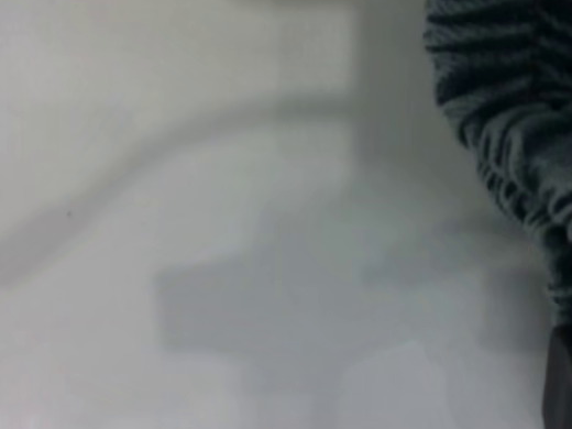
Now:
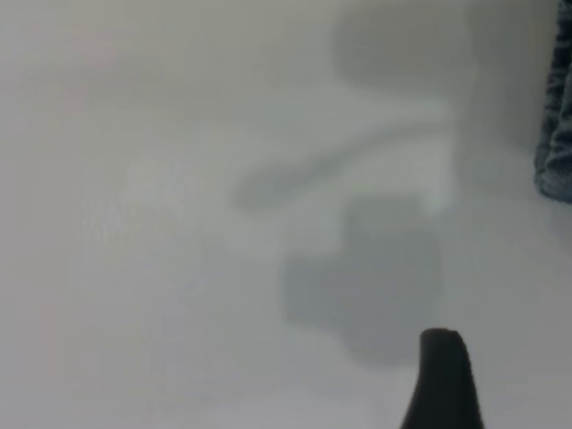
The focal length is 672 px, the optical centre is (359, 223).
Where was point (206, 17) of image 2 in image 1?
out of view
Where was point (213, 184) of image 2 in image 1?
out of view
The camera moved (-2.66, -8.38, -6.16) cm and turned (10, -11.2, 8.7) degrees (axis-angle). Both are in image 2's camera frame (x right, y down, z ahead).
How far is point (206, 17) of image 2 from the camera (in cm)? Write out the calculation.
In image 1: out of view, so can't triangulate
Estimated depth ≈ 18.7 cm
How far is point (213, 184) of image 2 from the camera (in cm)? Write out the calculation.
In image 1: out of view, so can't triangulate
Estimated depth ≈ 18.7 cm
